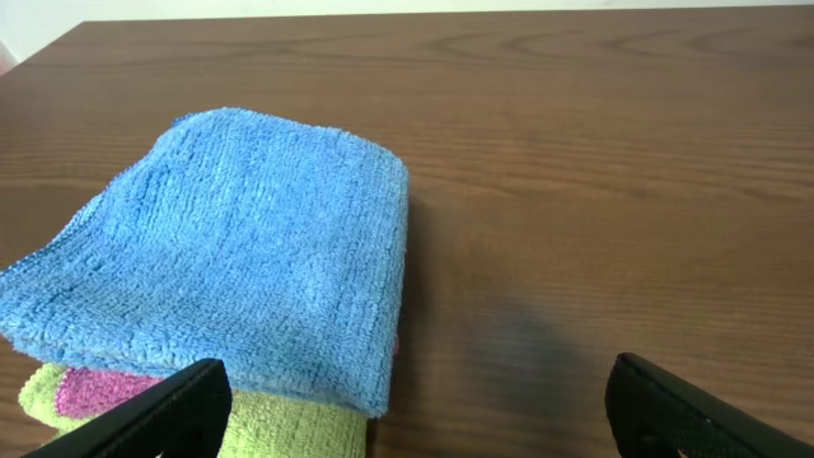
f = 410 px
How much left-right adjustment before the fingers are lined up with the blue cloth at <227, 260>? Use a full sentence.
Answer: The side offset from the fingertips to the blue cloth at <227, 260> works out to 73 mm to the left.
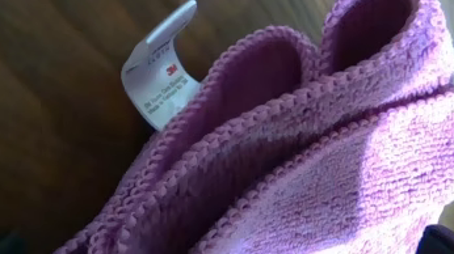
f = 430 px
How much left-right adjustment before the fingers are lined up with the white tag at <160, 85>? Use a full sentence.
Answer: The side offset from the fingertips to the white tag at <160, 85> works out to 14 mm to the left.
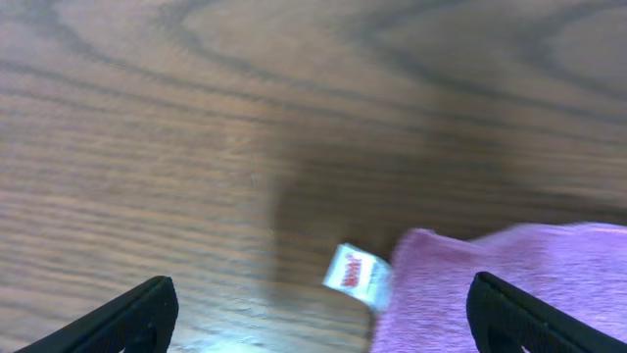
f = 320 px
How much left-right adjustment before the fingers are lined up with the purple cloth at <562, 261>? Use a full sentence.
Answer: The side offset from the fingertips to the purple cloth at <562, 261> works out to 116 mm to the right.
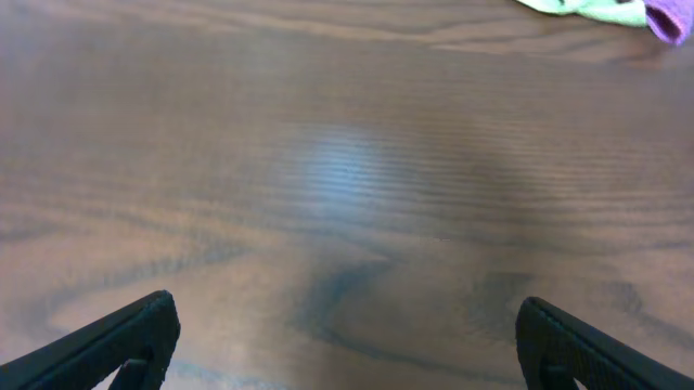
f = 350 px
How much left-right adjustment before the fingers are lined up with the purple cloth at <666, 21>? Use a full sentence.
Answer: The side offset from the fingertips to the purple cloth at <666, 21> works out to 262 mm to the right.
